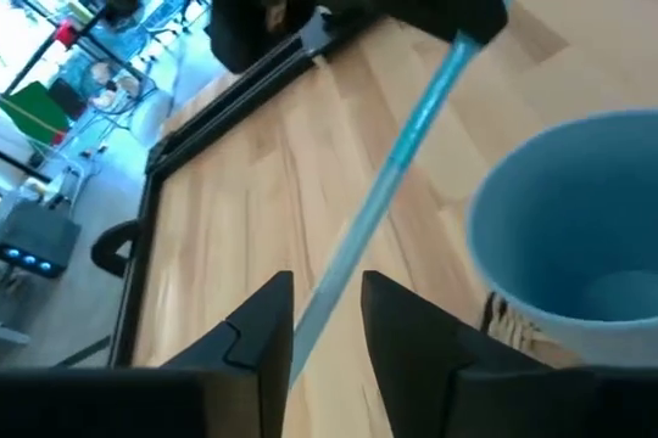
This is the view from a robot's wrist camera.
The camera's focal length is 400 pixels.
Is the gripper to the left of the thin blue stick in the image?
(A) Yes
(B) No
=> A
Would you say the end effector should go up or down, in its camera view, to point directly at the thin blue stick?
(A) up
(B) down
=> A
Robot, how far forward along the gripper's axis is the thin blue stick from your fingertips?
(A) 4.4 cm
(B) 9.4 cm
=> A
